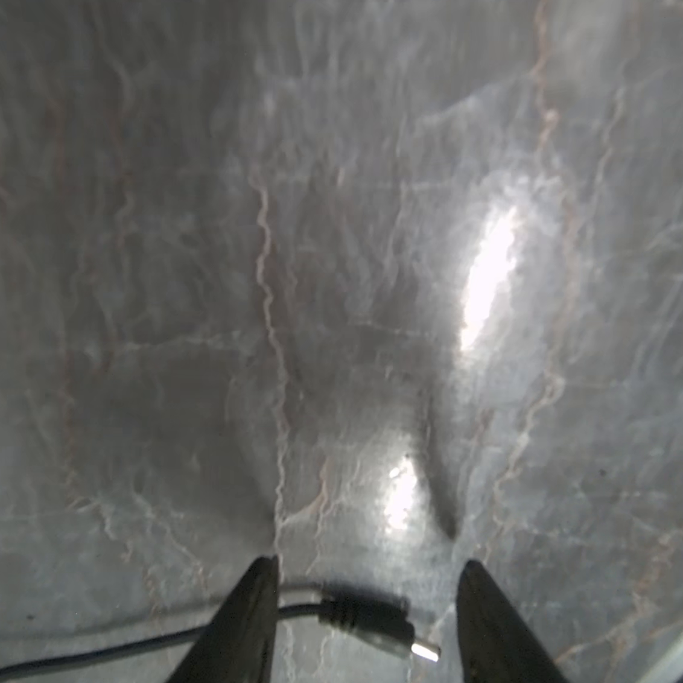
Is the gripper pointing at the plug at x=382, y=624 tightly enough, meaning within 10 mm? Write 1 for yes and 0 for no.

0

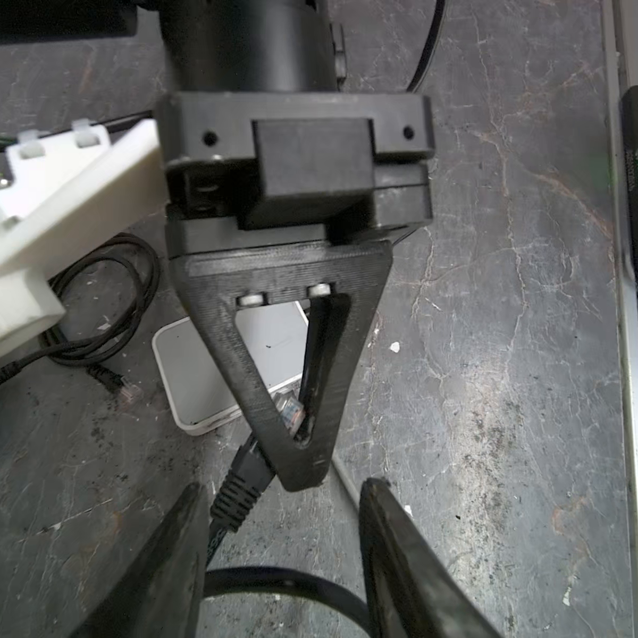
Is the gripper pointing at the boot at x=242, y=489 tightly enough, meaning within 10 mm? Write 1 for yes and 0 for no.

0

